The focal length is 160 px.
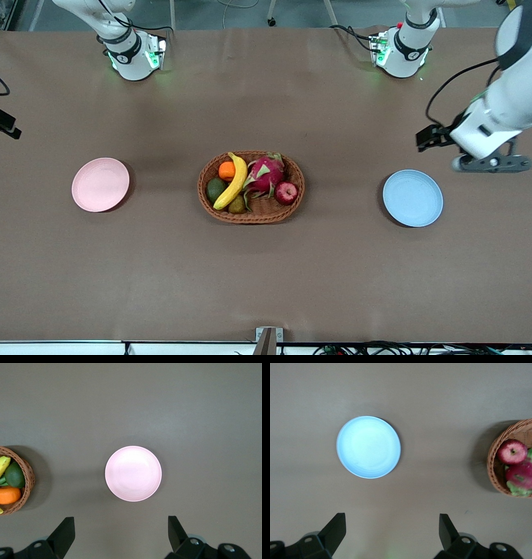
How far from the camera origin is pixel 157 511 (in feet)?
1.927

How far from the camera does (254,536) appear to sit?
0.583 m

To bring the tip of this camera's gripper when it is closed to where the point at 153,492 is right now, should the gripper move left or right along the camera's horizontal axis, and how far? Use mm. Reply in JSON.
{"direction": "right", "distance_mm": 87}

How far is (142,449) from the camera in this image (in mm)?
548

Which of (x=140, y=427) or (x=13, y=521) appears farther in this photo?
(x=13, y=521)

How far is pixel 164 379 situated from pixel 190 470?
330mm

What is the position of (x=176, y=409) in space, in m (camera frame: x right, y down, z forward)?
(0.152, -0.181, 0.546)

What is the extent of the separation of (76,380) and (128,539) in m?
0.612

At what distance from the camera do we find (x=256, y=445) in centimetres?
54.8

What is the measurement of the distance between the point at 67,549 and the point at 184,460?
50.0 centimetres

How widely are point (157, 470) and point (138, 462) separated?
7.0cm

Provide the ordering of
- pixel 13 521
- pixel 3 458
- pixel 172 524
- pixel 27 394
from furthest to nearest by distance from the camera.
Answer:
1. pixel 13 521
2. pixel 27 394
3. pixel 3 458
4. pixel 172 524

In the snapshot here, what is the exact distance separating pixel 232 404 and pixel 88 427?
50.3 centimetres

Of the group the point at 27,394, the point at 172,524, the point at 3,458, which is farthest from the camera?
the point at 27,394

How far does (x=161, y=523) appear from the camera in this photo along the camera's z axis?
592 mm

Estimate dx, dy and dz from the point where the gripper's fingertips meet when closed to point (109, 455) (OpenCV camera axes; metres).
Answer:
(-0.069, -0.084, 0.409)

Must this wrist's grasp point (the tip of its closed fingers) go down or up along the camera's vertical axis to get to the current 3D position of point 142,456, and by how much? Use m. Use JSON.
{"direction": "up", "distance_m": 0.077}

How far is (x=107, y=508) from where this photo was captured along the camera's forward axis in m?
0.594

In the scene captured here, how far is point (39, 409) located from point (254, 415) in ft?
2.468

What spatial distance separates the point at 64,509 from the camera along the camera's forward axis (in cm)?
60.2

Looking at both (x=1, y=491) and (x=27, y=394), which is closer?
(x=1, y=491)

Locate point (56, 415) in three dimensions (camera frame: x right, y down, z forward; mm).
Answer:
(-269, -166, 565)

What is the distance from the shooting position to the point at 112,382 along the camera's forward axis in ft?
1.789

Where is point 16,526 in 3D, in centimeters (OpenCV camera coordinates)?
(-45.6, 25.8, 61.8)

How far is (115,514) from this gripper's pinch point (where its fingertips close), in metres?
0.457

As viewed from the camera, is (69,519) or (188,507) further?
(188,507)

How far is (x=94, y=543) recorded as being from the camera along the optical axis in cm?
61.2
